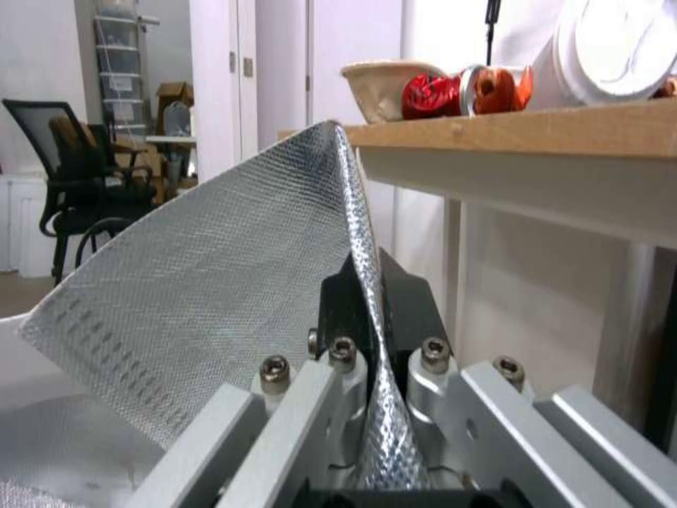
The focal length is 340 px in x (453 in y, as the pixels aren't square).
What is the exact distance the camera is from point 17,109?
1454 millimetres

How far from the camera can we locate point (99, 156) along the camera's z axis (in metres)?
1.88

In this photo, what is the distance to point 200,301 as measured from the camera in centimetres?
15.9

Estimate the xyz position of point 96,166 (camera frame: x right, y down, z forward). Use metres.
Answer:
(-1.301, -0.349, 1.819)

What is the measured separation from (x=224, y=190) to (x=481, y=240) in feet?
3.57

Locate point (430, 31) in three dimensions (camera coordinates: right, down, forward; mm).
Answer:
(340, -626, 1279)

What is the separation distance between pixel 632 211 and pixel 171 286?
29.7 cm

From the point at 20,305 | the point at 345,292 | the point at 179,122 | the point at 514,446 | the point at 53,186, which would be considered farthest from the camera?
the point at 179,122

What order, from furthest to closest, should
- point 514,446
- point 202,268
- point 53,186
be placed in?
point 53,186
point 202,268
point 514,446

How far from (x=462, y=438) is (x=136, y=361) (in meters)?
0.14

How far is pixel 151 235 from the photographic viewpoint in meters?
0.15

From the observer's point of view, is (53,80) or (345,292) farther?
(53,80)

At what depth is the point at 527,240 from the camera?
3.144 ft

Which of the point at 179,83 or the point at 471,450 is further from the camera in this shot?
the point at 179,83

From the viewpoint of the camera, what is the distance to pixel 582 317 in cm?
83.3

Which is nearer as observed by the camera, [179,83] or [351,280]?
[351,280]

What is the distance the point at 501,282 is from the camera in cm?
104.7

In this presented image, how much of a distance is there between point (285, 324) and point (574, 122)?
0.18m

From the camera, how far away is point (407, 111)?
0.47 meters

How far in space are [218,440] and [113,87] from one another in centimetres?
359.3

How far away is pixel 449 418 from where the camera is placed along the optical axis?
0.09 meters

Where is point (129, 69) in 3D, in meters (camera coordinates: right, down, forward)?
(-1.831, -1.203, 2.953)

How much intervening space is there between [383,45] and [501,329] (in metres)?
0.92
